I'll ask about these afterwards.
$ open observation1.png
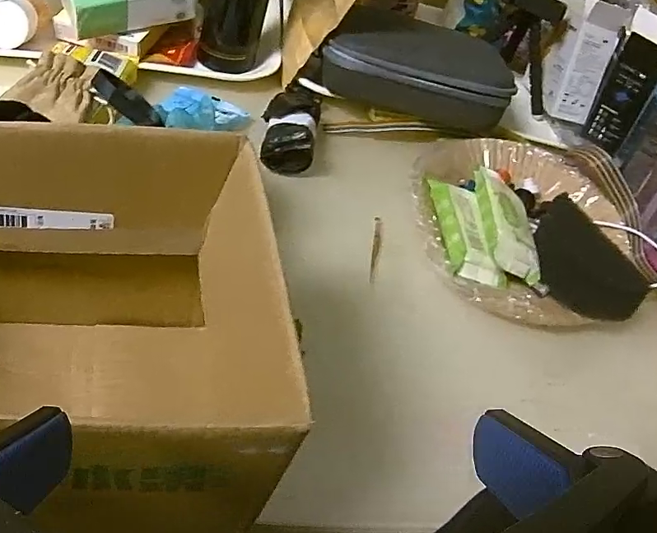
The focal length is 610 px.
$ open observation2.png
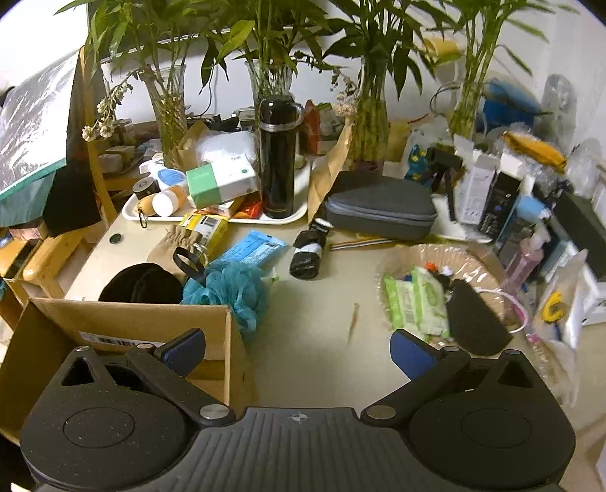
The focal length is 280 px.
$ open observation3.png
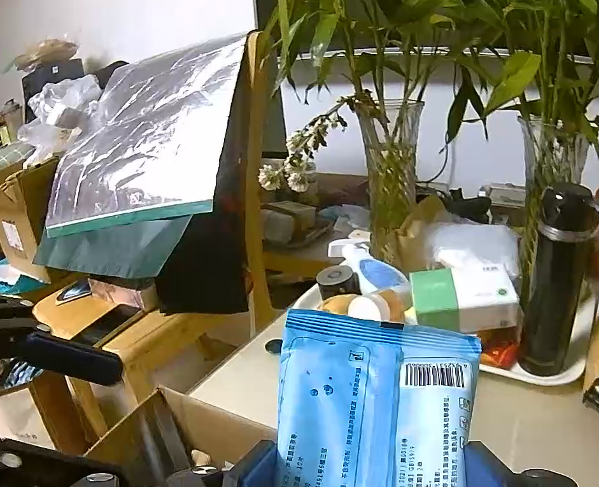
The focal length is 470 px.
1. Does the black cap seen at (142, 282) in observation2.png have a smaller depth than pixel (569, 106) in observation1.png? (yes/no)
yes
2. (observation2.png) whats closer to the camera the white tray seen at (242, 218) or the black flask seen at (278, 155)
black flask
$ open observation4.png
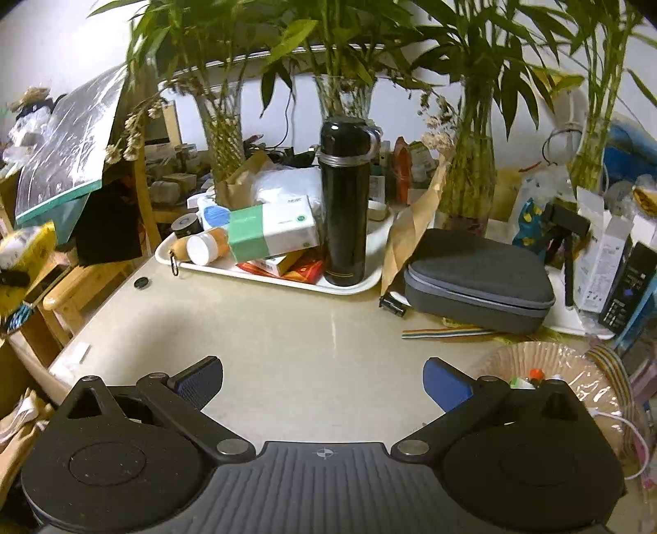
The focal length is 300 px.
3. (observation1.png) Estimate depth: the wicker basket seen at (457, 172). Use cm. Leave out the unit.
60.7
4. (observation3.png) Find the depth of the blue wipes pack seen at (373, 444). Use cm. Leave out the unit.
13.2
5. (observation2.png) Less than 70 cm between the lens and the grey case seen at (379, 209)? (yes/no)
yes
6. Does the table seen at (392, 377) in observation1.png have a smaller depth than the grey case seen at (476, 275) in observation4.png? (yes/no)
no
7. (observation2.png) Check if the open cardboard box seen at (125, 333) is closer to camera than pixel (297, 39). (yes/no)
yes
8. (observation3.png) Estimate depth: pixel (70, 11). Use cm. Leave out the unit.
188.6
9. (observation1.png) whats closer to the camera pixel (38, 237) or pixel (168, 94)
pixel (38, 237)
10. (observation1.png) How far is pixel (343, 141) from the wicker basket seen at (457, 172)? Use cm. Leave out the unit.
11.9
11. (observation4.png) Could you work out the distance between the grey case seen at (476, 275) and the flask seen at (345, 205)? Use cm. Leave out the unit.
19.0
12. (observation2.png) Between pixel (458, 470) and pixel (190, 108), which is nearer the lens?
pixel (458, 470)
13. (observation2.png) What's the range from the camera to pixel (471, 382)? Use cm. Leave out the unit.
7.4
